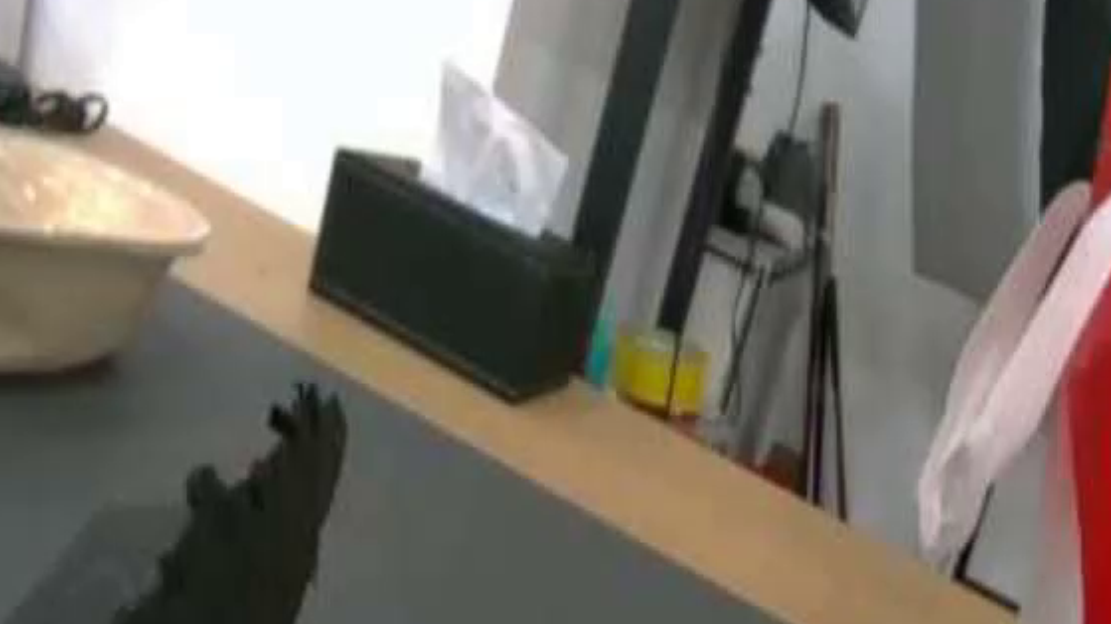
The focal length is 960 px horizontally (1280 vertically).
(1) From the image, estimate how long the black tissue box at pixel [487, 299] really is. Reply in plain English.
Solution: In real life, the black tissue box at pixel [487, 299] is about 236 mm long.
